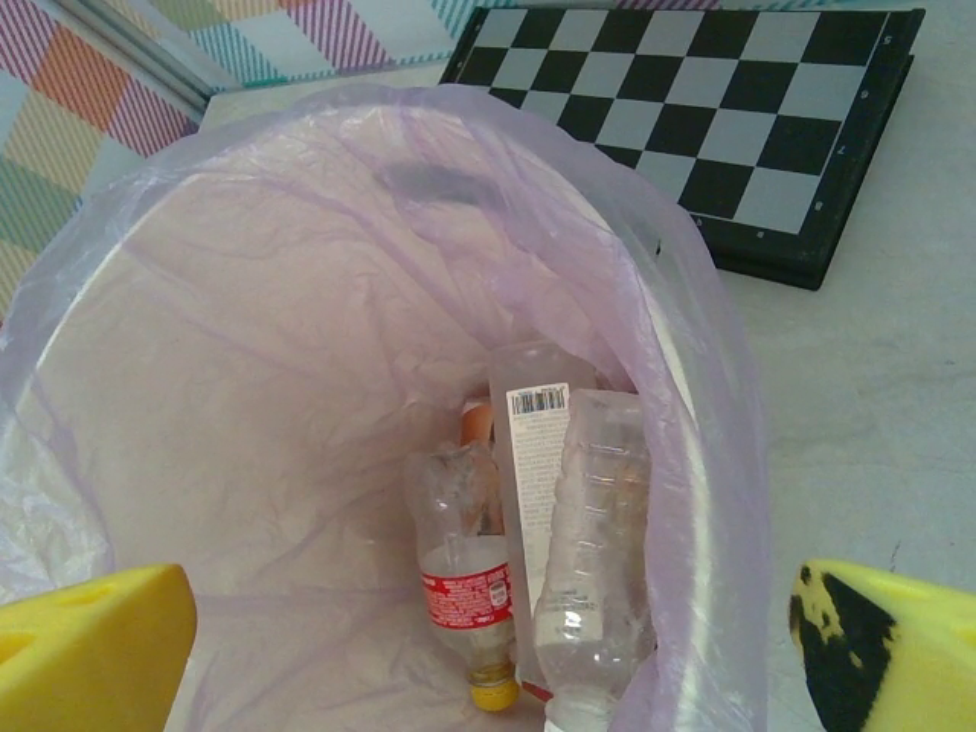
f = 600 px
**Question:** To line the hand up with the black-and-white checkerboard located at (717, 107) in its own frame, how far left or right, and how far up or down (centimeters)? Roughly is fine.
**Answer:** right by 16 cm and up by 5 cm

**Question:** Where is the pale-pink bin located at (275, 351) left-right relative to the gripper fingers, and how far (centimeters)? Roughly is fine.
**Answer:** left by 11 cm

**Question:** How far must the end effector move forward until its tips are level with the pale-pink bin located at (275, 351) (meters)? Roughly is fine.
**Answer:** 0.21 m

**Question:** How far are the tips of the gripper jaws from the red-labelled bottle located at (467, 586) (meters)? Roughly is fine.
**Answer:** 0.26 m

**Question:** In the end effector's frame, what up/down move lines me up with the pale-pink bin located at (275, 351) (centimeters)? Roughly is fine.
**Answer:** down by 6 cm

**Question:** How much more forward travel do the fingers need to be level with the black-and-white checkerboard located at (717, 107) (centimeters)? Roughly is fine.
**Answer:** 39 cm

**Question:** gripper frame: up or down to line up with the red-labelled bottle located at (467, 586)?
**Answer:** down

